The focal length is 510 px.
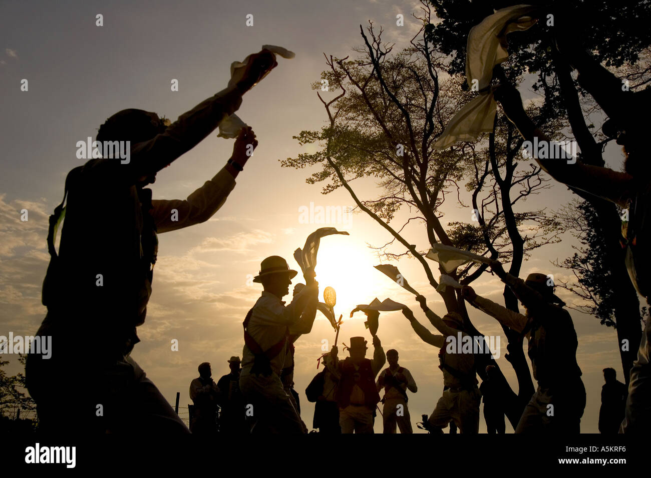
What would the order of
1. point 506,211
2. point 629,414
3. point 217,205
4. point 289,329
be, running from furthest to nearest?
point 506,211, point 289,329, point 217,205, point 629,414

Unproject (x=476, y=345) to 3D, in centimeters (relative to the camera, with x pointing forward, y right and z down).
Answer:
(1235, 368, 260)

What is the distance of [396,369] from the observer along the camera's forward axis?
1192 cm

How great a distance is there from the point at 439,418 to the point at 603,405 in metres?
3.15

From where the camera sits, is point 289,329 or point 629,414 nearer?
point 629,414

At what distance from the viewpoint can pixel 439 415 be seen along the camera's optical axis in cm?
1039

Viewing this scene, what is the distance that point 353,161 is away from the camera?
17.2 metres

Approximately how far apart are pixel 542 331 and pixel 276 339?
9.20ft

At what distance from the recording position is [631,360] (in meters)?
10.4

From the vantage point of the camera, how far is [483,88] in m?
3.44

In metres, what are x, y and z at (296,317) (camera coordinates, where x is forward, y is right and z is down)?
(5.14, -0.29, 0.80)

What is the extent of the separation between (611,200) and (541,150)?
1.73 feet

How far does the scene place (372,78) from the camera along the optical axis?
661 inches

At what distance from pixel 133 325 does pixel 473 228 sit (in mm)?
14850

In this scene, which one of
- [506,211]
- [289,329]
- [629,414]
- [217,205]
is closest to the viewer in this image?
[629,414]

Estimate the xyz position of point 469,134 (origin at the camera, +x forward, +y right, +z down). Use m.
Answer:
(3.58, 1.02, -0.74)

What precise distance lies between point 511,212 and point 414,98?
503cm

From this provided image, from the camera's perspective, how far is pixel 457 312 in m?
13.6

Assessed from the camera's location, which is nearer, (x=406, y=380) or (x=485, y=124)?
(x=485, y=124)

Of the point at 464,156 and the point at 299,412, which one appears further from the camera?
the point at 464,156

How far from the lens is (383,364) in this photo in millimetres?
10969

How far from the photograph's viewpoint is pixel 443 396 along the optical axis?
1061 cm

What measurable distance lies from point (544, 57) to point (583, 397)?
405 inches
